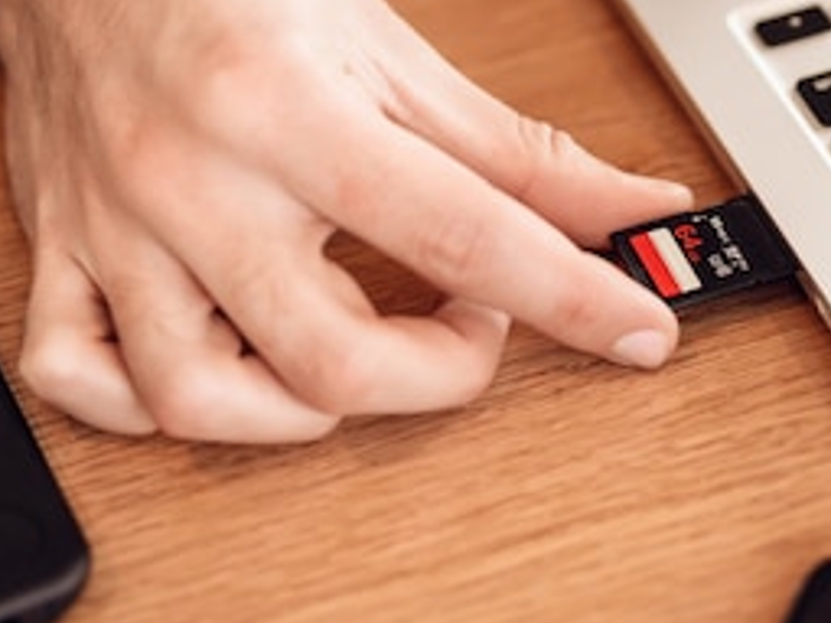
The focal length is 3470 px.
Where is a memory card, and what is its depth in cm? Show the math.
Pixel: (705, 252)
Edge pixels: (614, 259), (787, 246)
Size in the image = √((787 − 614)² + (259 − 246)²) = 173 px
Physical size ≈ 3.3 cm
Distance from the camera = focal length × physical size / size in the image = 3470 × 3.3 / 173 = 66.2 cm
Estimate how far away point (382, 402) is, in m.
0.638
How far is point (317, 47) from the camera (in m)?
0.656
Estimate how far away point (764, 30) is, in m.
0.706
